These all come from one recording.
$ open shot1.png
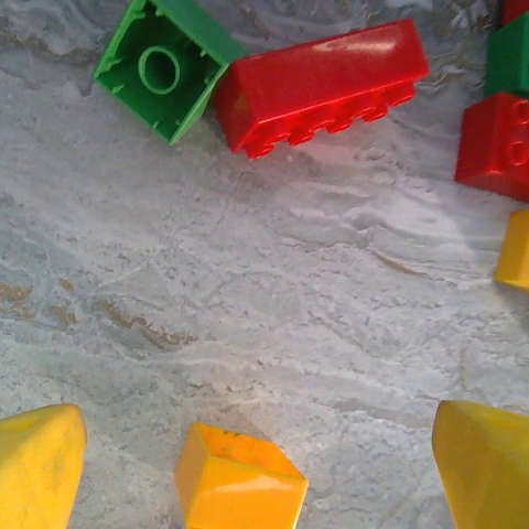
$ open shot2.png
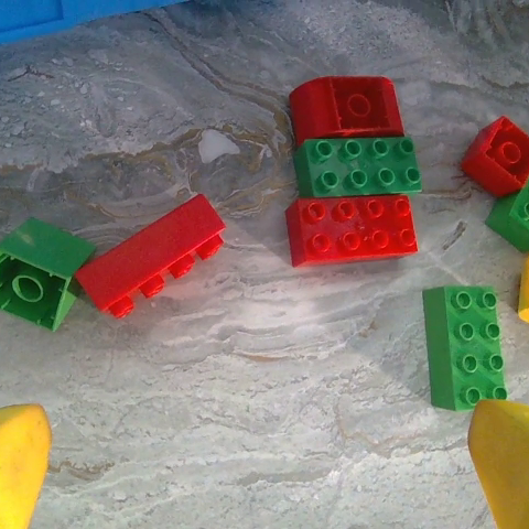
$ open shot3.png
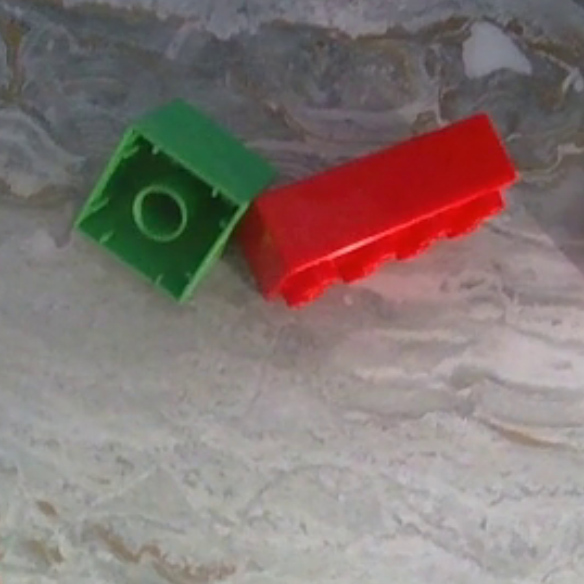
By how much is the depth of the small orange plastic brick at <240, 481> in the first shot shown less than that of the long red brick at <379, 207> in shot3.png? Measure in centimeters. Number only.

8.0

